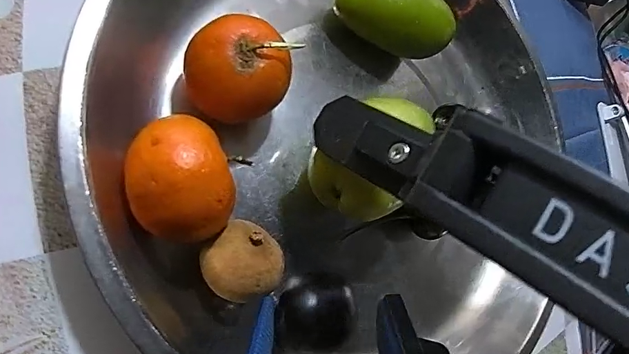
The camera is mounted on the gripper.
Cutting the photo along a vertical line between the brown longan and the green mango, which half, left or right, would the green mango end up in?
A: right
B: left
A
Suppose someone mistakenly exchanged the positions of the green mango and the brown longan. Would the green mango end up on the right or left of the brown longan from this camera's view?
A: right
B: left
B
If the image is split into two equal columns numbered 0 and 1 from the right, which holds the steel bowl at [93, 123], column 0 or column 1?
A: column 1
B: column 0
A
